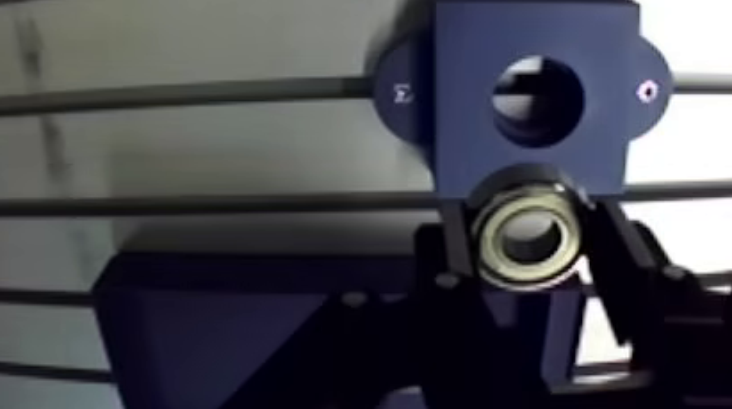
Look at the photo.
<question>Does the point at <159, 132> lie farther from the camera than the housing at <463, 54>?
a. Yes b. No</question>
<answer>a</answer>
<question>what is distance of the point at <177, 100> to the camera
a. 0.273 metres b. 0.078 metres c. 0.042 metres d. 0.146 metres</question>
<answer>a</answer>
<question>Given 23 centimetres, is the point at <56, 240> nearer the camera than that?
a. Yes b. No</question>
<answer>b</answer>
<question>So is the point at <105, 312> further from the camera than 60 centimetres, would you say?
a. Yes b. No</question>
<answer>b</answer>
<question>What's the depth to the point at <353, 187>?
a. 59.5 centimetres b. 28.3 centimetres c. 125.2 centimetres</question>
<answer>b</answer>
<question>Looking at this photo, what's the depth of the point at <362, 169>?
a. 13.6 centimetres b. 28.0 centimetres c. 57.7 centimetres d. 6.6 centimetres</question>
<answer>b</answer>
